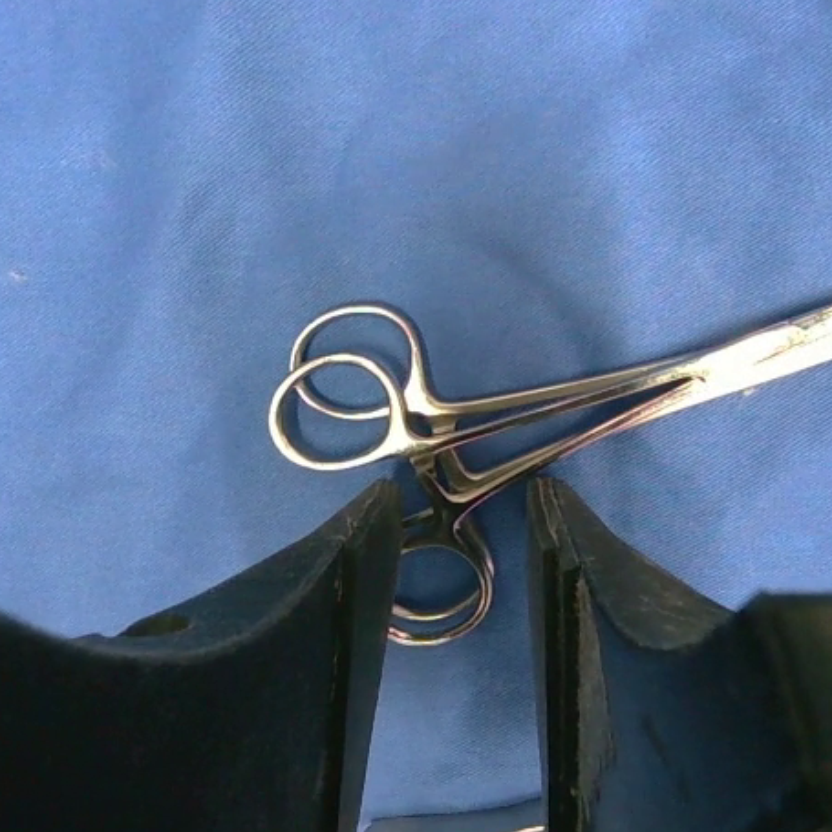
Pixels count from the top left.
viewer distance to the blue cloth seen at (591,167) = 14 centimeters
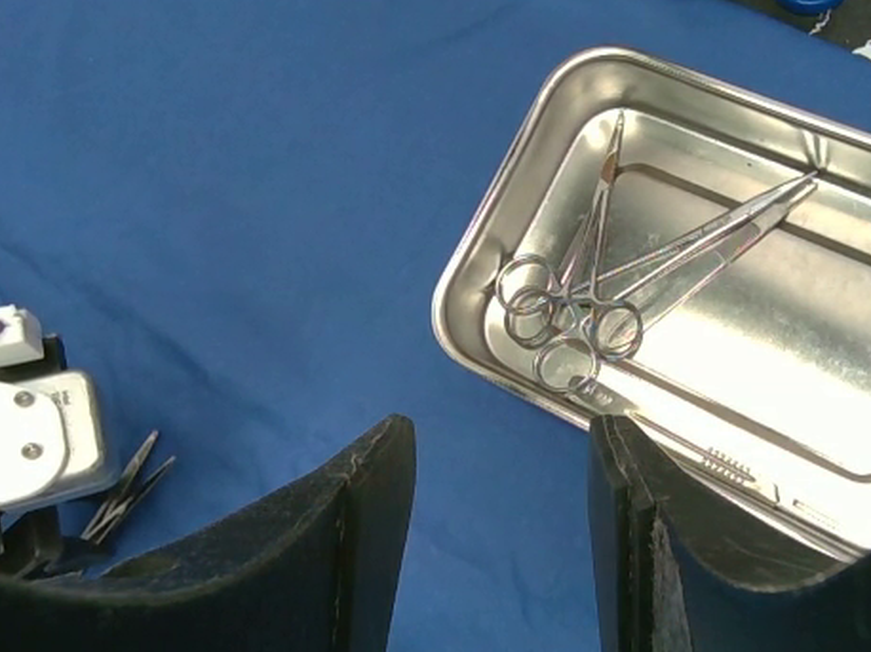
viewer distance to the tray seen at (862,384) = 32 centimeters
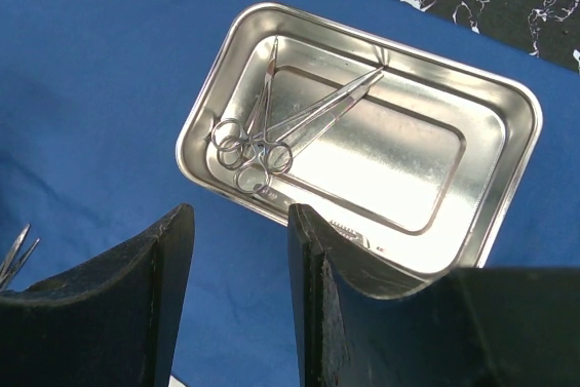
viewer distance to the tray seen at (415,176) = 32 centimeters
